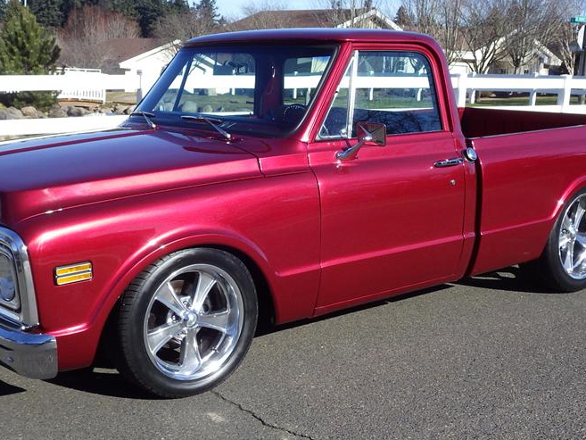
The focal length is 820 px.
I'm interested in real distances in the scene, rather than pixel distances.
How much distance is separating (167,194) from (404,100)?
183 centimetres

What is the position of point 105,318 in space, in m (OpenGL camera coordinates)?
(-0.84, -0.44, -3.67)

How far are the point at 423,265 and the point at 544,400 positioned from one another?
1.13 meters

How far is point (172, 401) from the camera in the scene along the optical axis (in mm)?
4056

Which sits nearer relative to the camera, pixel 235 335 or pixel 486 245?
pixel 235 335

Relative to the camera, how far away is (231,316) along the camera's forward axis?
4203 millimetres

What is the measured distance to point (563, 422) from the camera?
3929mm

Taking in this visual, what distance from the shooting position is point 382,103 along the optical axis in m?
4.90

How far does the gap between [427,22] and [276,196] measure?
25507mm

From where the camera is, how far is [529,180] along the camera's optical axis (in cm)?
544

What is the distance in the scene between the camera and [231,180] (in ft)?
13.6

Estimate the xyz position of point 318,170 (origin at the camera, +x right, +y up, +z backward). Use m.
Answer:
(0.14, 0.27, -4.43)

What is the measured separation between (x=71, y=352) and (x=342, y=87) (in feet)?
6.90

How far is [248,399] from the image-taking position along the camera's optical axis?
4101mm

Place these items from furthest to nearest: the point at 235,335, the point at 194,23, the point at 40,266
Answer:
1. the point at 194,23
2. the point at 235,335
3. the point at 40,266

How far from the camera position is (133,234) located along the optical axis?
145 inches

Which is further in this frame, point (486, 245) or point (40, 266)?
point (486, 245)

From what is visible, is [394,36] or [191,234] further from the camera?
[394,36]

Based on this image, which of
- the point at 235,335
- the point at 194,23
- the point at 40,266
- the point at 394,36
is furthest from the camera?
the point at 194,23

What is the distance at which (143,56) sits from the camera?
178 ft

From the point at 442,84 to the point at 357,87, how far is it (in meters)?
0.74

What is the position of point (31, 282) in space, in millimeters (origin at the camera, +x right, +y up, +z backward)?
(-1098, -262, -3425)

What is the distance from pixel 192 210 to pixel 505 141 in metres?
2.42
